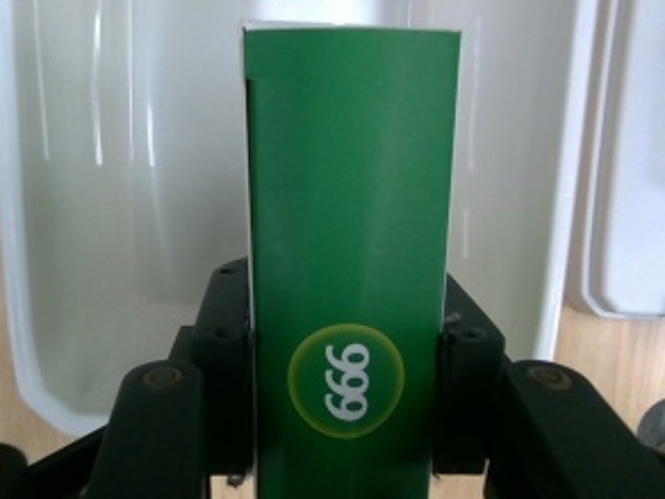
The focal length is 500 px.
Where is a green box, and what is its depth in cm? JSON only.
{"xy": [351, 87], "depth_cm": 7.1}
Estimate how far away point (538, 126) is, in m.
0.285
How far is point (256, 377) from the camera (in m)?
0.082
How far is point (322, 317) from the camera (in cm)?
7.8
